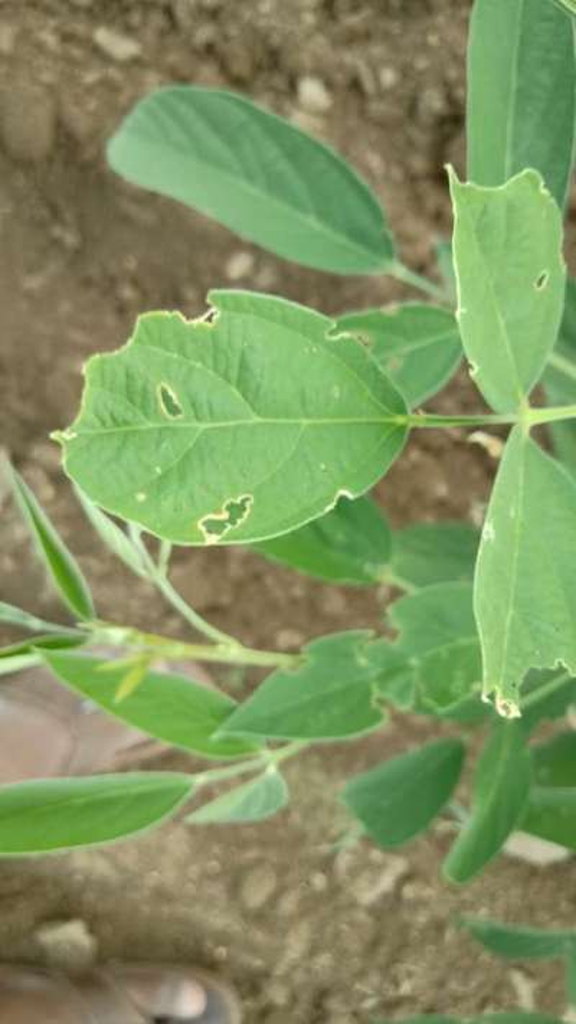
the broad oval leaf near (x=232, y=422) breadth (inches): 1.9
the pebble near (x=66, y=945) real width (inches): 0.8
distance camera to the small stone near (x=534, y=850) (inches): 29.6
the pebble near (x=66, y=945)/the broad oval leaf near (x=232, y=422) farther from lens: pebble
